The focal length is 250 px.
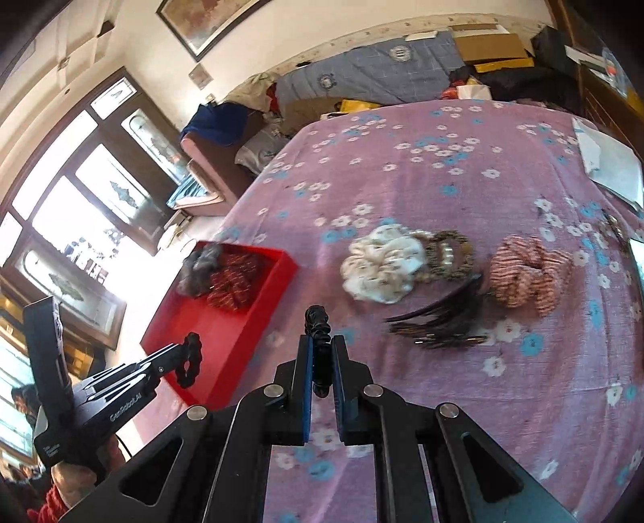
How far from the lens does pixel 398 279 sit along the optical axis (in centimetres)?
23.0

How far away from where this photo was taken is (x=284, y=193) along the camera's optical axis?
0.47 meters

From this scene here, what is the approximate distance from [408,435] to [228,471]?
0.05 m

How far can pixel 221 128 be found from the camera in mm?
1451

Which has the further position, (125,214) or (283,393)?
(125,214)

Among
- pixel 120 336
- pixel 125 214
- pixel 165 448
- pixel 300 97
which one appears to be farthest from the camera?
pixel 125 214

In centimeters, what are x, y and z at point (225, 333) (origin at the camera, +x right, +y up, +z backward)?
(-13.1, -7.9, -32.4)

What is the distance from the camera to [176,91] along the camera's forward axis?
2123 mm

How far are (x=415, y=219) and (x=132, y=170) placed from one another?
3757 mm

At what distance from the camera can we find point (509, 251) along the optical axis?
7.09 inches

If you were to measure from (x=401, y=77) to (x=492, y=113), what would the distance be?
1.11 meters

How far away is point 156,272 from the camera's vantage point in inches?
102.55

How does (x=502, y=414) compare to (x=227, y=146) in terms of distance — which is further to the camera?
(x=227, y=146)

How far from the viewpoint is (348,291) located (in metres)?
0.28

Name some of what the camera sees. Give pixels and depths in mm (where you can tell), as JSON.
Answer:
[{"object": "striped pink scrunchie", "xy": [531, 274]}, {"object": "red tray", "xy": [226, 338], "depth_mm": 319}, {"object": "cream scrunchie", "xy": [382, 266], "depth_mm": 239}, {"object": "pink floral bedspread", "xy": [456, 377], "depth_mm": 175}]

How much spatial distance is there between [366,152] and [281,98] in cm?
171.2

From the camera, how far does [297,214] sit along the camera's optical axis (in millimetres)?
405

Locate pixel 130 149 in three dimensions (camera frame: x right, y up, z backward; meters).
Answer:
(-2.611, 1.784, -2.331)
